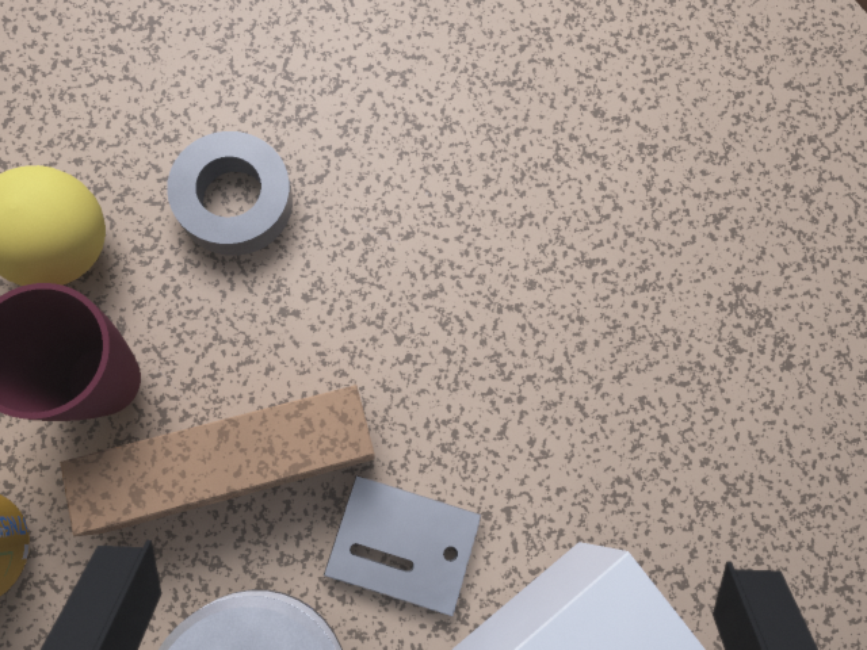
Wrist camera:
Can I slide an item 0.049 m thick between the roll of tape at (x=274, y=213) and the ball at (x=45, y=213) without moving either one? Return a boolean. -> false
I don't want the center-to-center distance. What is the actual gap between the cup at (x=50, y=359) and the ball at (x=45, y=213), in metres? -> 0.021 m
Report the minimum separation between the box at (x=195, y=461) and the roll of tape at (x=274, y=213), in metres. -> 0.085 m
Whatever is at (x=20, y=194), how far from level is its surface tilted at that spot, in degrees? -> 12°
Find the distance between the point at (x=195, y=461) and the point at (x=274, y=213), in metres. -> 0.126 m
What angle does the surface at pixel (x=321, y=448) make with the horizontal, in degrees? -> 0°
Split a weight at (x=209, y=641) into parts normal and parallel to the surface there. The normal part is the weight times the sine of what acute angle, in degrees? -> 90°
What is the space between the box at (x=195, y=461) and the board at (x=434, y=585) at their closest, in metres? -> 0.005 m
